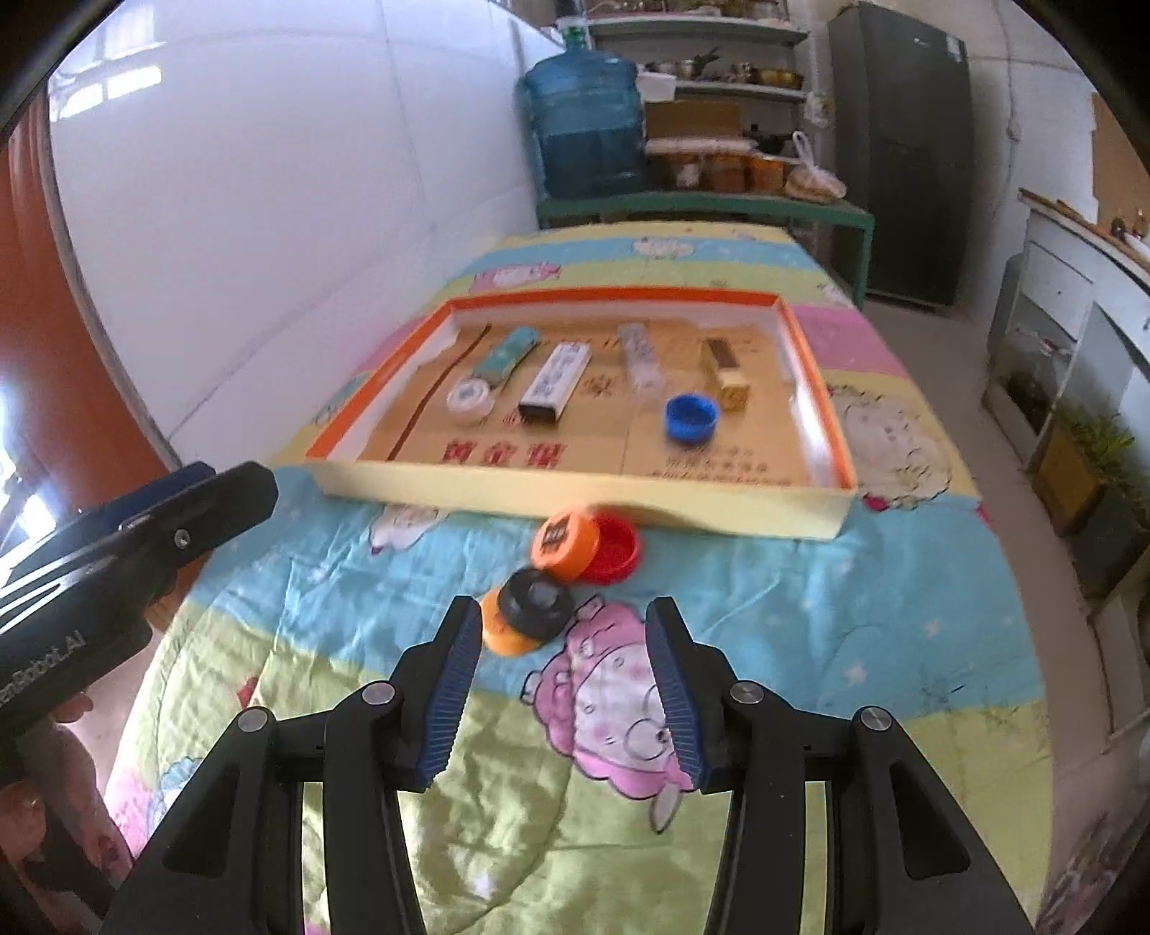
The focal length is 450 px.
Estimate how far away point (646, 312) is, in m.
0.350
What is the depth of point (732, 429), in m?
0.245
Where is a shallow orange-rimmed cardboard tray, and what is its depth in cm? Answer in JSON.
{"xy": [776, 472], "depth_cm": 21.9}
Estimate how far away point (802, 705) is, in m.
0.137
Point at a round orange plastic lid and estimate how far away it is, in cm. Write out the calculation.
Pixel: (565, 544)
Opposite edges: (550, 572), (583, 512)
Apparent size = sqrt((583 - 550)^2 + (572 - 512)^2) = 68 px
Actual size: about 2.8 cm
Depth = focal length * actual size / apparent size = 450 * 2.8 / 68 = 18.5 cm
